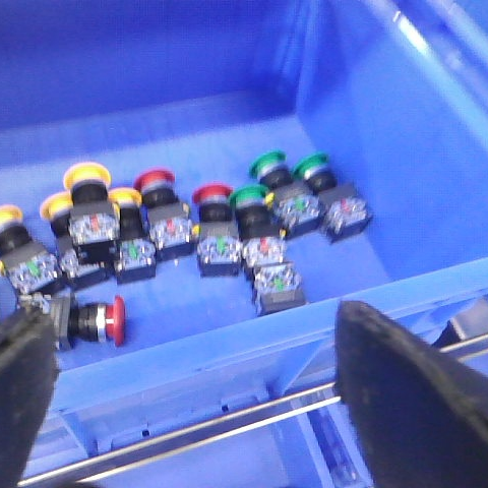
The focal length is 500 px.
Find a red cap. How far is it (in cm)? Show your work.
Pixel: (115, 312)
Opposite edges: (115, 296), (115, 345)
Size in pixels = 345 - 296 = 49 px
Physical size ≈ 3.5 cm
Depth = focal length × physical size / size in pixels = 500 × 3.5 / 49 = 35.7 cm
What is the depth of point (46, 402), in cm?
11.2
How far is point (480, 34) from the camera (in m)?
0.36
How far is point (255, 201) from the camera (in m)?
0.43
